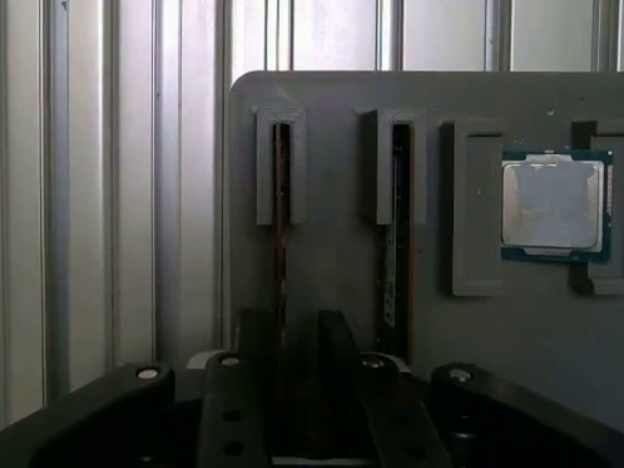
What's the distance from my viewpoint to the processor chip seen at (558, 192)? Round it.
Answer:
Around 16 cm.
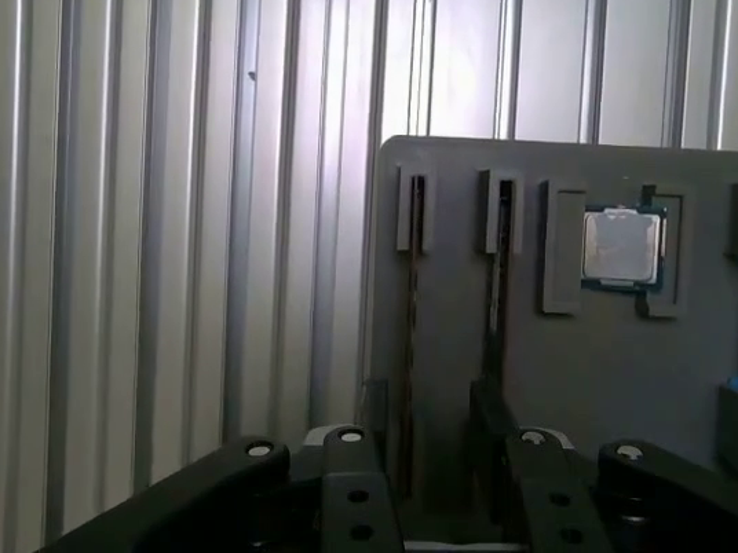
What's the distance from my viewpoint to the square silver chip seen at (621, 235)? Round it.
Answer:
Around 24 cm.
